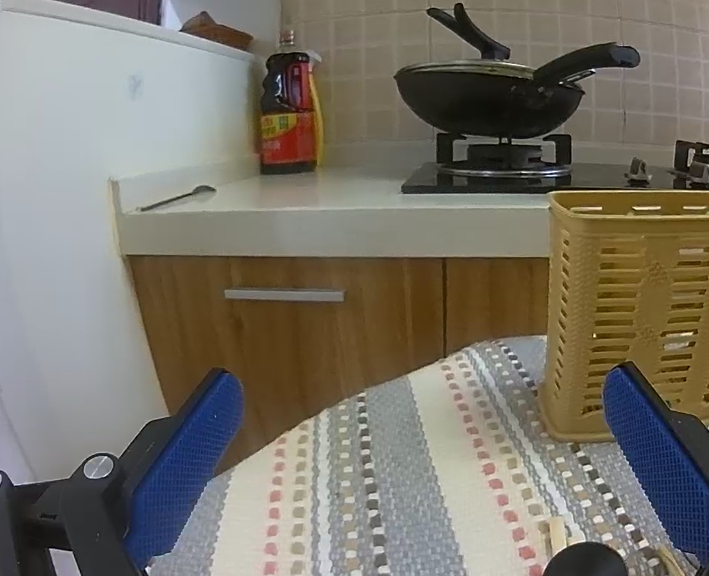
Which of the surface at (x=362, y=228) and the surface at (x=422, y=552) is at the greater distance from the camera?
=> surface at (x=362, y=228)
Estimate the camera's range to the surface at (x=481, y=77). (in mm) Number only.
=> 533
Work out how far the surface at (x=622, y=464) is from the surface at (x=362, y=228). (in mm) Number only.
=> 313
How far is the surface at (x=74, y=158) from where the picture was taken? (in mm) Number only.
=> 424
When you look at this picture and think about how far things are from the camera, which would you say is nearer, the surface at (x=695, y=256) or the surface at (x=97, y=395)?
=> surface at (x=695, y=256)
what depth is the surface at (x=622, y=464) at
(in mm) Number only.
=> 216
